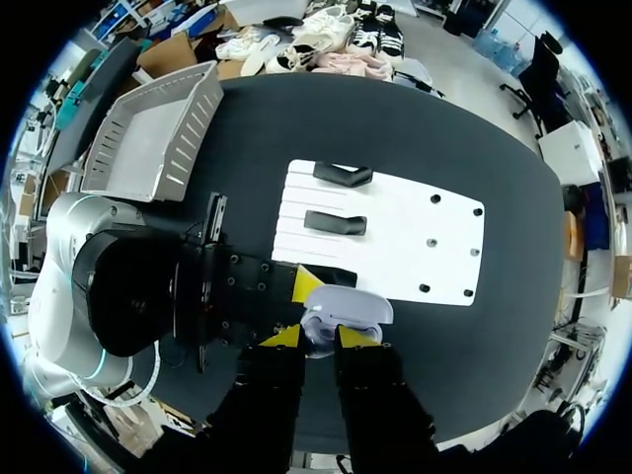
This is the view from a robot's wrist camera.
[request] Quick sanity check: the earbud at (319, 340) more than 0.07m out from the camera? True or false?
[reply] True
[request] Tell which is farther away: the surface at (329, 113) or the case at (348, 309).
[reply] The surface at (329, 113)
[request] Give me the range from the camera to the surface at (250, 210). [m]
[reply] Approx. 0.267m
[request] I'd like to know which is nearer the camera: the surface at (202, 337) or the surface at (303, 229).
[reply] The surface at (202, 337)
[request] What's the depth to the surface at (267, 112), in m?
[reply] Approx. 0.269m
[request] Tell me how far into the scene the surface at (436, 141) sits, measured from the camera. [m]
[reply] Approx. 0.258m
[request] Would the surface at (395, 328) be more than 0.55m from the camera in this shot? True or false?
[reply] False
